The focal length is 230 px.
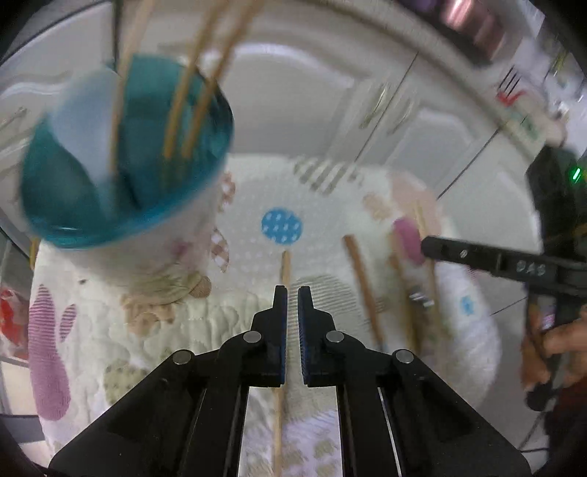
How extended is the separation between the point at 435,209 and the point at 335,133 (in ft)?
0.737

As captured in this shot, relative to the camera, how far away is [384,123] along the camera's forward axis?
1.206 ft

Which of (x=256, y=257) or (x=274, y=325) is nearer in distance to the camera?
(x=274, y=325)

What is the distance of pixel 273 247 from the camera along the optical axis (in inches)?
8.10

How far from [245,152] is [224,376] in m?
0.369

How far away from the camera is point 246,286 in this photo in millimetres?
179

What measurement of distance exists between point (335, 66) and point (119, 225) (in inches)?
13.42

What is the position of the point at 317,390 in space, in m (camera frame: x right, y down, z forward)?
(0.022, 0.117, 0.147)

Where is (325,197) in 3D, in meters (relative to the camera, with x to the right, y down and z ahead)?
(0.042, -0.050, 0.260)

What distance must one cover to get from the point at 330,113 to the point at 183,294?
345mm

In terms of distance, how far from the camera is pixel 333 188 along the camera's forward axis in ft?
0.889

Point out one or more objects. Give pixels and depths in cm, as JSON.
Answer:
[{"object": "patchwork cloth", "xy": [257, 184], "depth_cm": 23.8}, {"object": "light wooden chopstick", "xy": [285, 264], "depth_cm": 20.0}, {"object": "brown chopstick", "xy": [361, 279], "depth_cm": 21.3}]

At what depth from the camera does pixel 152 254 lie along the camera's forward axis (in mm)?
78

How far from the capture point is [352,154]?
1.424ft

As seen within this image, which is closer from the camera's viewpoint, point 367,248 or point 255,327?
point 255,327

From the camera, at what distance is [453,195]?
62.0 cm

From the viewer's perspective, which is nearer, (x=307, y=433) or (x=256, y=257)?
(x=307, y=433)

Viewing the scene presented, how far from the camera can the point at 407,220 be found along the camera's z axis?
288 mm
